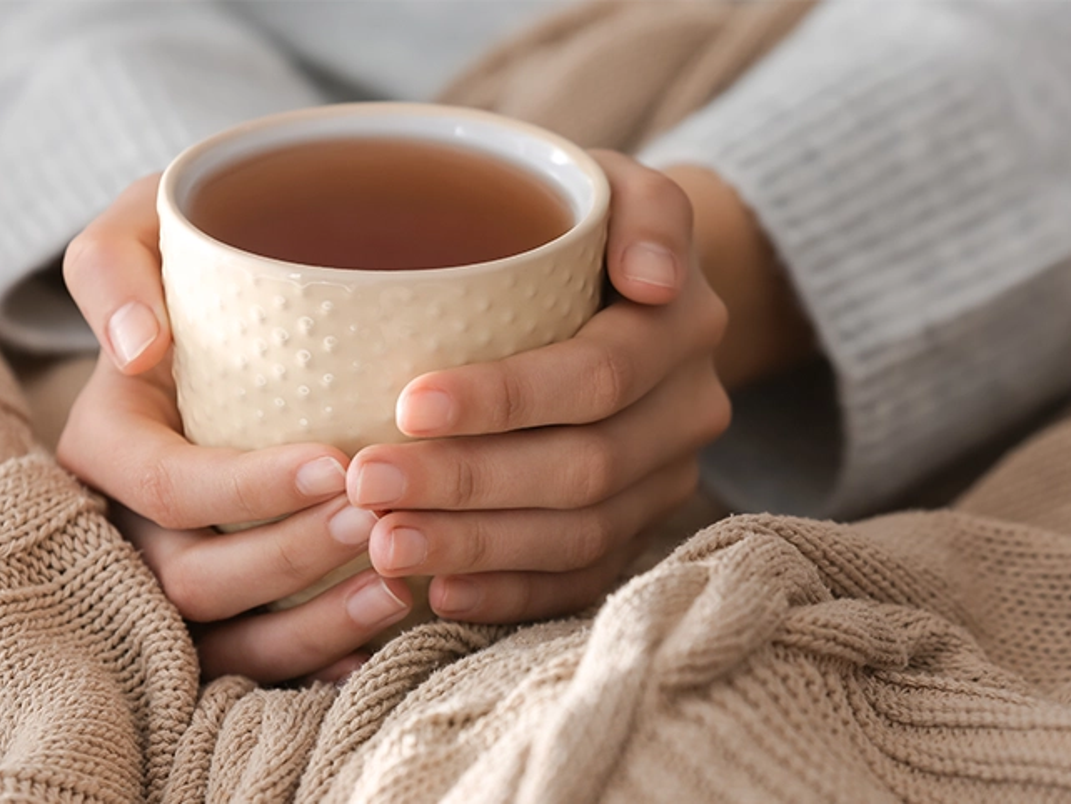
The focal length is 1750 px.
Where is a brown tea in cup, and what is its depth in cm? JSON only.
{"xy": [377, 207], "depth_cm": 38.5}
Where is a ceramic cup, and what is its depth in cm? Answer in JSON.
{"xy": [347, 314], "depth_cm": 32.1}
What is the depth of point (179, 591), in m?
0.375
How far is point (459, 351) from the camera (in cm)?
33.2
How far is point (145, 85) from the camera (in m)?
0.517
